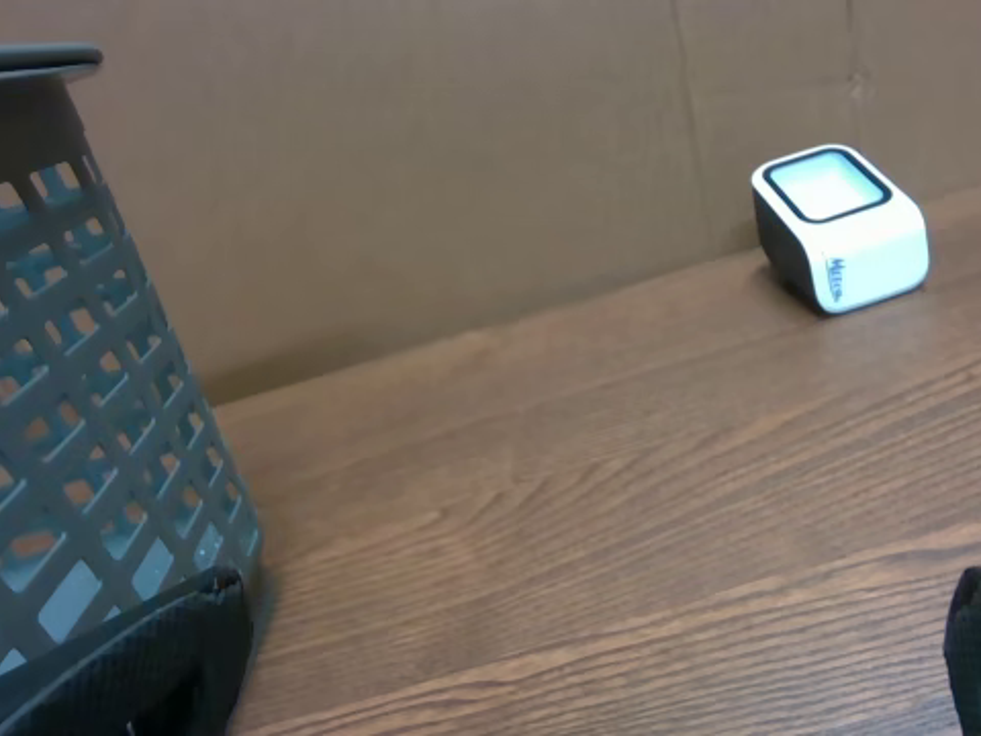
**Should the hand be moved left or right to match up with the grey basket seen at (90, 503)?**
left

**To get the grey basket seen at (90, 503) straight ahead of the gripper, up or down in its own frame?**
down

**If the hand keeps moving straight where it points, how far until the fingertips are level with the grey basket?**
roughly 122 mm

